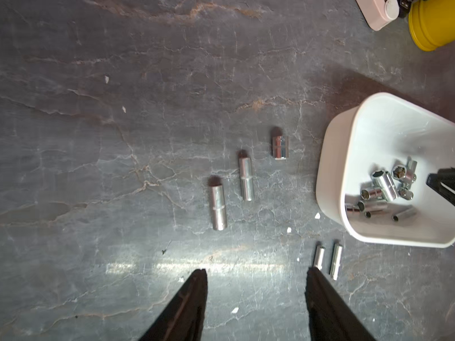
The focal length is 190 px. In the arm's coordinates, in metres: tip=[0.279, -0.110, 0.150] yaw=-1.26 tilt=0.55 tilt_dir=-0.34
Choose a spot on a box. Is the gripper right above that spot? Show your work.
Box: at (324, 182)
Spot straight below the gripper: (217, 213)
Error right in the picture: about 0.134 m
Error up in the picture: about 0.027 m
Picture right, in the arm's axes = (cos(yaw), sin(yaw)) = (cos(-1.26), sin(-1.26)) = (0.306, -0.952)
Picture up, in the arm's axes = (-sin(yaw), cos(yaw)) = (0.952, 0.306)
Move = error right * picture right + error up * picture up = 0.134 * (0.306, -0.952) + 0.027 * (0.952, 0.306) = (0.067, -0.119) m
New position = tip + move = (0.279, -0.110) + (0.067, -0.119) = (0.346, -0.229) m
Length of the move = sqrt(0.067^2 + (-0.119)^2) = 0.137 m
Lined up (within 0.02 m)? 0.137 >= 0.02, so no
